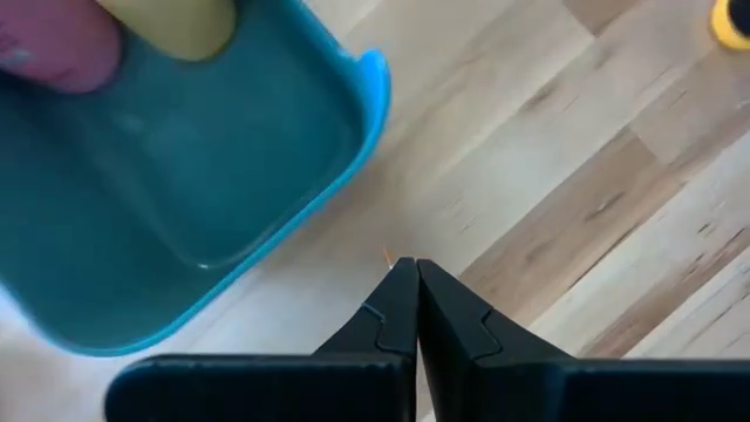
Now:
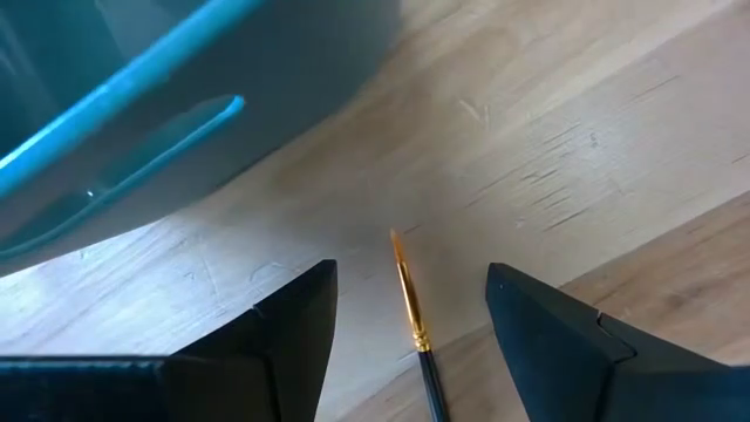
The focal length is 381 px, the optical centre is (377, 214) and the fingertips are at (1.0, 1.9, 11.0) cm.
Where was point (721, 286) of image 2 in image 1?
[551, 243]
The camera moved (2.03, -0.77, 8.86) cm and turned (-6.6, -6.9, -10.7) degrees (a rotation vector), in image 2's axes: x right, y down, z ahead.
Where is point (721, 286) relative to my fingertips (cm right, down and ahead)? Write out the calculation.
In image 1: (551, 243)
Lens distortion: small
Without the rotation = (551, 243) rotated by (6.6, 6.9, 10.7) degrees = (603, 238)
Parallax in x = 603 − 721 = -118 px
Pixels from centre = 603 − 377 = 226 px
Depth = (focal length × move right − pixels from centre × move ahead) ÷ parallax = (381 × 2.03 − 226 × 8.86) ÷ (-118) = (773.43 − 2002.36) ÷ (-118) = -1228.93 ÷ (-118) = 10.4 cm
Right of the camera = (x − centre x) × depth ÷ focal length = (721 − 377) × 10.4 ÷ 381 = 9.4 cm
Down from the camera = (y − centre y) × depth ÷ focal length = (286 − 214) × 10.4 ÷ 381 = 2.0 cm
From the fingertips = (right, down, depth) − fingertips = (9.4, 2.0, 10.4) − (1.0, 1.9, 11.0) = (8.4, 0.1, -0.6) cm
Between the fingers? no
